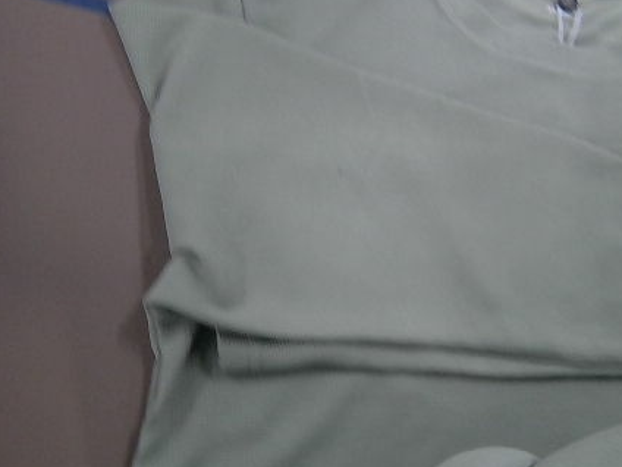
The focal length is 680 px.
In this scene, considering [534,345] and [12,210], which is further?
[534,345]

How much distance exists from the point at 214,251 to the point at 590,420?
25.0 cm

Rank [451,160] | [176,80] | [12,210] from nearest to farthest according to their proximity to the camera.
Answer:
[12,210] → [176,80] → [451,160]

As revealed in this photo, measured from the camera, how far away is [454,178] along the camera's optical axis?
0.422 meters

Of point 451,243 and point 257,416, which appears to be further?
point 451,243

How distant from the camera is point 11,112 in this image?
0.371 m

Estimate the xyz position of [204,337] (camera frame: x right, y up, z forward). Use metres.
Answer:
(-0.056, -0.055, 0.366)

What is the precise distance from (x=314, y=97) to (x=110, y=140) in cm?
11.9

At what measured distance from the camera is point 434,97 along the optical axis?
43.2cm

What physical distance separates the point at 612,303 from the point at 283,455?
0.232 m

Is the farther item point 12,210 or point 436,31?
point 436,31

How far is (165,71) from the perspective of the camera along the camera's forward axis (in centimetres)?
39.2

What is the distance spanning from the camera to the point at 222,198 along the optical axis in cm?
38.6

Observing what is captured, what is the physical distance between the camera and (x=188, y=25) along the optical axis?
401 mm

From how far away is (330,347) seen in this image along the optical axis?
38.1 cm

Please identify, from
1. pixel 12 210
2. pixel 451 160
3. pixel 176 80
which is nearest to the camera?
pixel 12 210

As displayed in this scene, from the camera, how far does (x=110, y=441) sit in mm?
345

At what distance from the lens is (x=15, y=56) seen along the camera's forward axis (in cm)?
37.8

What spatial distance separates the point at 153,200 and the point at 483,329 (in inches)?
8.12

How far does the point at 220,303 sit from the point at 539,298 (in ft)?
0.648

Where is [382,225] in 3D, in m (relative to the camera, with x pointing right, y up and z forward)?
(0.043, 0.005, 0.406)

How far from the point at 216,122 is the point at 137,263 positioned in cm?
9.1

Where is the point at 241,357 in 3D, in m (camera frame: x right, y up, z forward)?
(-0.037, -0.066, 0.368)
